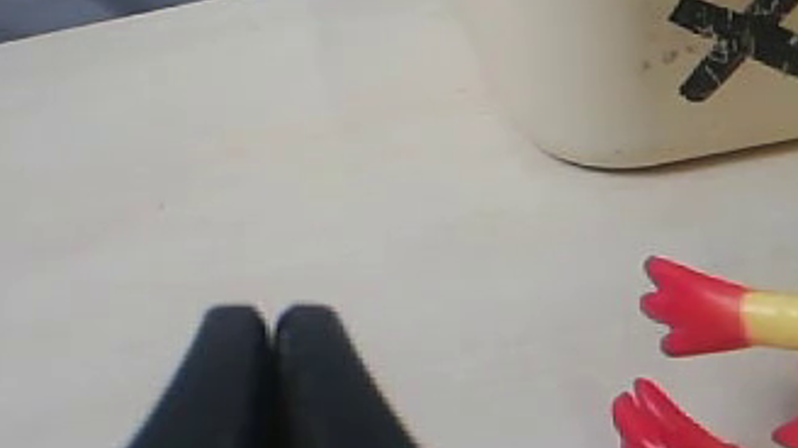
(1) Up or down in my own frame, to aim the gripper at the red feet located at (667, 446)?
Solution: The gripper should go down.
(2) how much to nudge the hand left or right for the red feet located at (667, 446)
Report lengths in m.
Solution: About 0.107 m to the right.
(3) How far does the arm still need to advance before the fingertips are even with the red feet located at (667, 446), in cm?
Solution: Approximately 16.7 cm.
